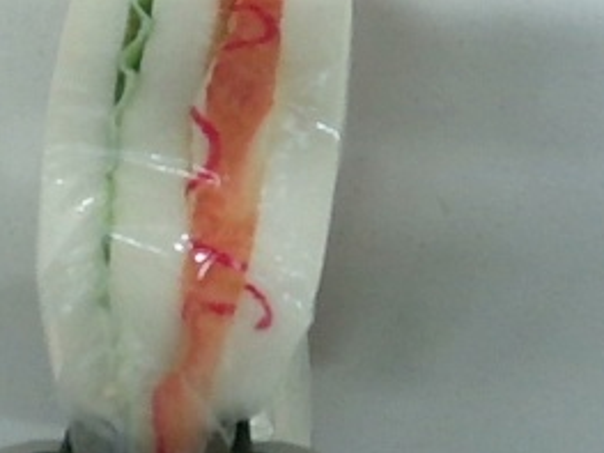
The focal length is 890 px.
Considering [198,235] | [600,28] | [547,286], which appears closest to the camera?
[198,235]

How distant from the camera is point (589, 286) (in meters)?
0.24

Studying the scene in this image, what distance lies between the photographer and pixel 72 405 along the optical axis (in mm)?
136

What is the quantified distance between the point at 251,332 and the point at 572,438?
15.2 cm

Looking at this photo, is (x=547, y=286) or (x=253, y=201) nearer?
(x=253, y=201)

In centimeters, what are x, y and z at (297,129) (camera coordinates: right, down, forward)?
(-0.1, -1.6, 14.3)

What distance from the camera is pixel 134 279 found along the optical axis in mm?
135

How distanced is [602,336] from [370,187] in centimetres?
7.6

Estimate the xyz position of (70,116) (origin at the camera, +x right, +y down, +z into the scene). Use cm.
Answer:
(-3.8, -1.8, 14.3)

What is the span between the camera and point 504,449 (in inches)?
10.17

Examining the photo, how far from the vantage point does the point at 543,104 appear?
219 millimetres

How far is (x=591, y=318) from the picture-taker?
0.24 m

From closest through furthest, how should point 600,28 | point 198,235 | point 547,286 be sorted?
1. point 198,235
2. point 600,28
3. point 547,286

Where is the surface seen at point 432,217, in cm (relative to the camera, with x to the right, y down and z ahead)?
(3.3, -0.3, 23.0)

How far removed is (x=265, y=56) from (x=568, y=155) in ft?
0.35

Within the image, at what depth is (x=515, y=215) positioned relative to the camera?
231mm

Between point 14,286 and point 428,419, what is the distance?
11.7 cm

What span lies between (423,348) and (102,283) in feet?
0.41

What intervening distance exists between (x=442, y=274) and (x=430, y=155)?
33 millimetres

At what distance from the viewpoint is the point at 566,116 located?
22.1 cm

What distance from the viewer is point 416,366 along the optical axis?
9.70 inches

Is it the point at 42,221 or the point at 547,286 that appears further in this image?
the point at 547,286

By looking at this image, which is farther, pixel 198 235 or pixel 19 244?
pixel 19 244
